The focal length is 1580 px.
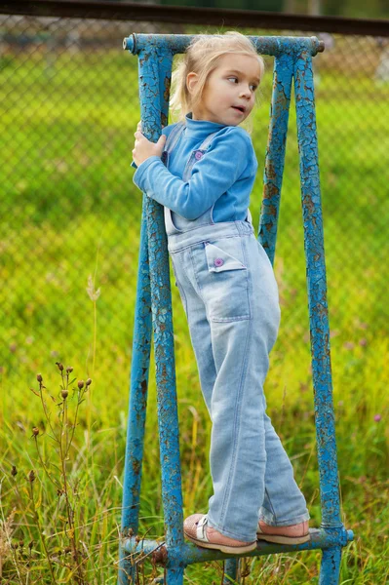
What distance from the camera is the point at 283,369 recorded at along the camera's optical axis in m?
7.15

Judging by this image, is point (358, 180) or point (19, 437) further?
point (358, 180)

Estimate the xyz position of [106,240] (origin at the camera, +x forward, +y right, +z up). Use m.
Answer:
(10.66, -0.59, 0.35)

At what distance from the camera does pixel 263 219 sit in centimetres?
436

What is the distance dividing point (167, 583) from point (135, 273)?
580cm

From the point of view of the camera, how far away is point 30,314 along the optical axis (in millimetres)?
8484

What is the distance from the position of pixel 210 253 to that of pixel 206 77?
0.42 metres

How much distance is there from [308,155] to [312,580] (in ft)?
5.10

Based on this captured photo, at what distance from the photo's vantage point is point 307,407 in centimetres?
677

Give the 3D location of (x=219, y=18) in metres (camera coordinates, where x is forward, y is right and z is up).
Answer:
(6.09, 0.10, 1.06)

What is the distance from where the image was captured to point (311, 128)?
13.1 ft

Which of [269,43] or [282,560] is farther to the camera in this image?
[282,560]

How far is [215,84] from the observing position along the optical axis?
370 cm

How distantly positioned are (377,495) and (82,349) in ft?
7.27

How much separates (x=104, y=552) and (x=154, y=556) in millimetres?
1064

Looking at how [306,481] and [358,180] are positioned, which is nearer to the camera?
[306,481]

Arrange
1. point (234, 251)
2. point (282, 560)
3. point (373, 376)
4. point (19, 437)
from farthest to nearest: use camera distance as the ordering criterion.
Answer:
point (373, 376), point (19, 437), point (282, 560), point (234, 251)

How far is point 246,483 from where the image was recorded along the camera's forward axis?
373cm

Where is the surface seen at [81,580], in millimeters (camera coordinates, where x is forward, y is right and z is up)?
(4023, -288, -733)

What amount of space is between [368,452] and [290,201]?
622 cm

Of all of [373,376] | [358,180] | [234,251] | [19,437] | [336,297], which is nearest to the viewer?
[234,251]

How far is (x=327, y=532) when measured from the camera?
4.11 m

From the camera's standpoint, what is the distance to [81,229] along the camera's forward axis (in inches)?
433
